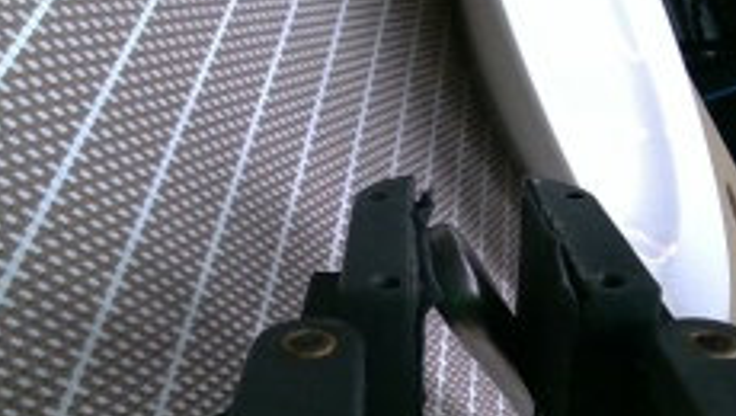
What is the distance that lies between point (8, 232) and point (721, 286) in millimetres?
239

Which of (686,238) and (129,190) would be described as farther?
(686,238)

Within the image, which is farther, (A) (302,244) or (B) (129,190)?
(A) (302,244)

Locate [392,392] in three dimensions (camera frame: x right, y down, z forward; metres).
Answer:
(0.003, 0.021, 0.078)

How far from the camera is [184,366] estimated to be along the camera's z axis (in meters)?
0.10

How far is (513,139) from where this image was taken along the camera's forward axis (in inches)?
7.27

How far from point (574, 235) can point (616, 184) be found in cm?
19.1

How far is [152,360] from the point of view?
0.319 feet

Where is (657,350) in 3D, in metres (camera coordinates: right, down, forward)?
(0.029, 0.014, 0.068)

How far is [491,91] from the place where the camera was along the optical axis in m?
0.19

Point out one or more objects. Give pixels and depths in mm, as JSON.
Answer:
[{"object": "dark handle", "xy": [462, 292], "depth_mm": 92}]

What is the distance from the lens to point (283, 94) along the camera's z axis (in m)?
0.14

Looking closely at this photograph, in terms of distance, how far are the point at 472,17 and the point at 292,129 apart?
0.07 m

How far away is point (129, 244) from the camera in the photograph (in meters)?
0.10

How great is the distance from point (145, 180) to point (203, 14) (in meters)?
0.04

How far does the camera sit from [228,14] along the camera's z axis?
0.425 feet

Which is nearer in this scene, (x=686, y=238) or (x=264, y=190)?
(x=264, y=190)

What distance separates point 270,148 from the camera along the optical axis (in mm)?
128
